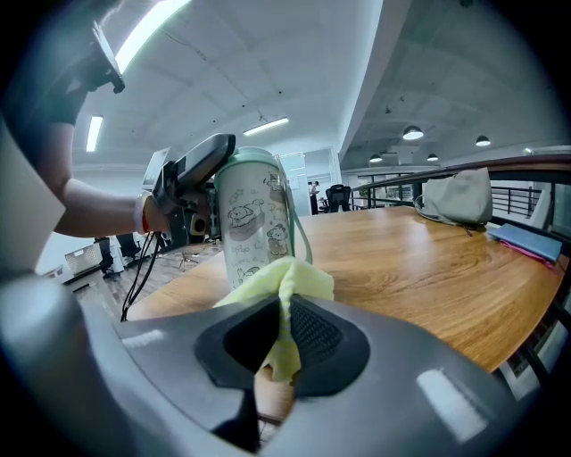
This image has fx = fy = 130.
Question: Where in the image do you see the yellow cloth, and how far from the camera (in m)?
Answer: (284, 288), 0.11 meters

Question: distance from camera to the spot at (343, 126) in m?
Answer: ~2.42 meters

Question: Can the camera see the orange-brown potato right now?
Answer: no

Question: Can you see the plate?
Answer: no

